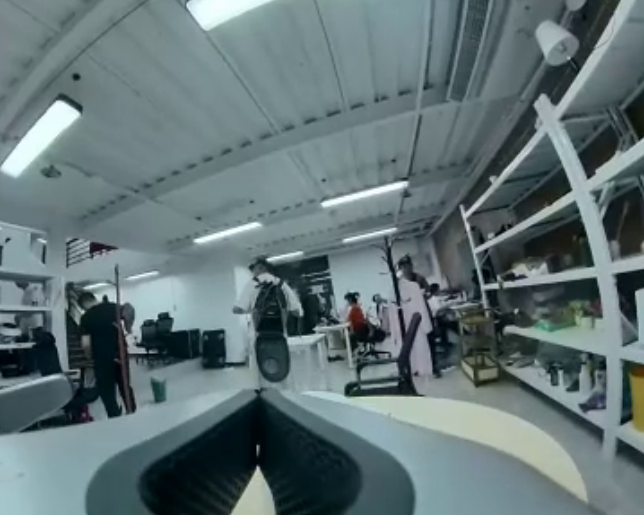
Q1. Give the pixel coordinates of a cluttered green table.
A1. There isn't a cluttered green table in this view.

